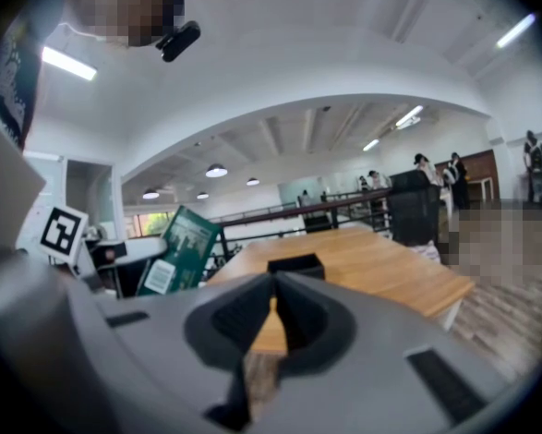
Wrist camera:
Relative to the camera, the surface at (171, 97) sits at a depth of 147 cm.
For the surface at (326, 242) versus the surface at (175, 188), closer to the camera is the surface at (326, 242).
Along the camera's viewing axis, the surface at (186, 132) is 146 cm out.
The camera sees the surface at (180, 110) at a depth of 146 cm.
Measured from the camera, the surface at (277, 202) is 681 cm away.
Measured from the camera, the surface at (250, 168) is 674 cm away.
